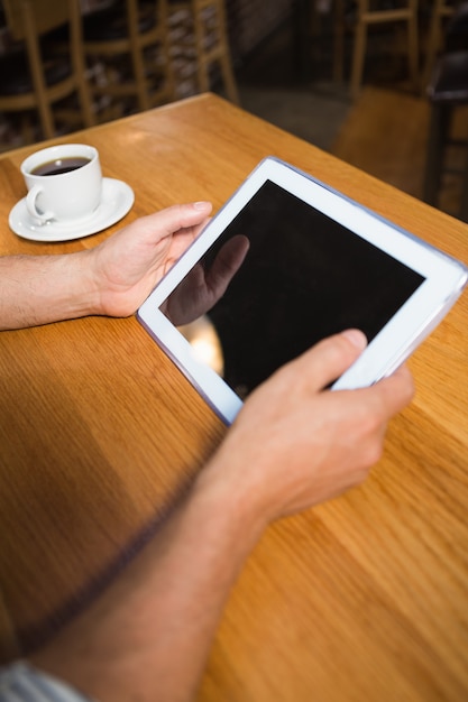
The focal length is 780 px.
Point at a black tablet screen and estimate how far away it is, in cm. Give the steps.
Location: (297, 286)
Opposite edges: (217, 331), (374, 246)
Apparent size = √((374 − 217)² + (331 − 246)²) = 179 px
Physical size ≈ 15.1 cm
Depth = focal length × physical size ÷ apparent size = 780 × 15.1 ÷ 179 = 65.8 cm
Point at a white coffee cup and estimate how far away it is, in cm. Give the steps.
Location: (63, 183)
Opposite edges: (33, 218), (93, 147)
Apparent size = √((93 − 33)² + (218 − 147)²) = 93 px
Physical size ≈ 10.3 cm
Depth = focal length × physical size ÷ apparent size = 780 × 10.3 ÷ 93 = 86.4 cm
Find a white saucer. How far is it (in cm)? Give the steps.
Location: (83, 228)
Opposite edges: (15, 232), (134, 200)
Apparent size = √((134 − 15)² + (232 − 200)²) = 123 px
Physical size ≈ 14.0 cm
Depth = focal length × physical size ÷ apparent size = 780 × 14.0 ÷ 123 = 88.8 cm
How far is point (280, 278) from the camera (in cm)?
67.4
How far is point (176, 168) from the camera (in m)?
0.97
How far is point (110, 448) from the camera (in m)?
0.65
